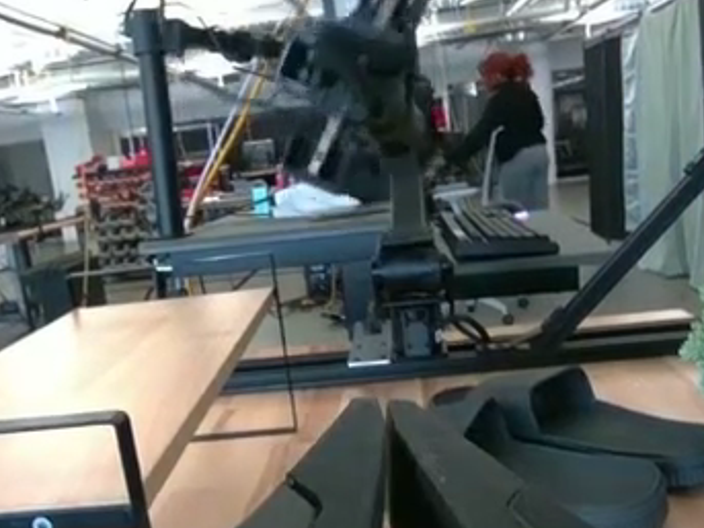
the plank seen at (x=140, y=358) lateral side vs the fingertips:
left
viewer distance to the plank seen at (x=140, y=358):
0.403 m
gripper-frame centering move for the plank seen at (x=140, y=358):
left by 0.121 m, then down by 0.109 m
